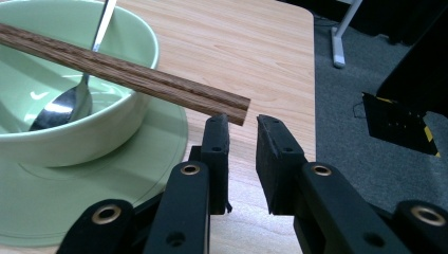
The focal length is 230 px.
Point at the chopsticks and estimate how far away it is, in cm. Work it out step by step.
Position in the image: (132, 74)
Opposite edges: (118, 83), (125, 61)
Span in the image = √((125 - 118)² + (83 - 61)²) = 23 px
Real span ≈ 1.2 cm
Depth = focal length · real span / span in the image = 230 · 1.2 / 23 = 12.0 cm
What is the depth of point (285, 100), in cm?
23.4
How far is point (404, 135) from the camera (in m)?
1.135
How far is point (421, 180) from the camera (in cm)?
100.5
